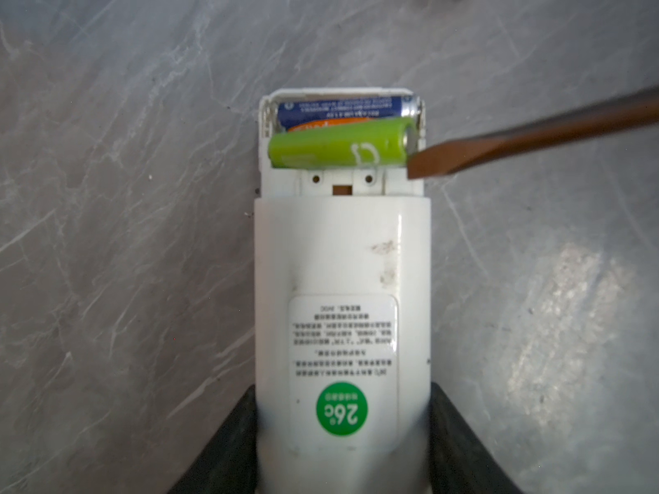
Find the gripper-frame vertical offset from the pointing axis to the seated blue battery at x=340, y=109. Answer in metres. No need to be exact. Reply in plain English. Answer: The gripper's vertical error to the seated blue battery at x=340, y=109, expressed in its own frame, is 0.08 m up.
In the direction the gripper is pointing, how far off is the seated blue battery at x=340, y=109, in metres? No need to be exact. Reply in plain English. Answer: Measured along the approach axis, the fingertips are short of the seated blue battery at x=340, y=109 by 0.03 m.
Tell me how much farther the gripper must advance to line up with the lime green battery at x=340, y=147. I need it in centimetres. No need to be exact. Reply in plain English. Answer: Along the tool axis, the lime green battery at x=340, y=147 sits beyond the tool tip by 2 cm.
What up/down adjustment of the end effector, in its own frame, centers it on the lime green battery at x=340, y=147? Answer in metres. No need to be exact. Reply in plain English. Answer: In the gripper frame, the vertical correction needed to align with the lime green battery at x=340, y=147 is 0.07 m up.
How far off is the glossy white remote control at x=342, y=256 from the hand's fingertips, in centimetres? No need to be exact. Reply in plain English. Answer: The gap from the gripper tips to the glossy white remote control at x=342, y=256 is around 5 cm.
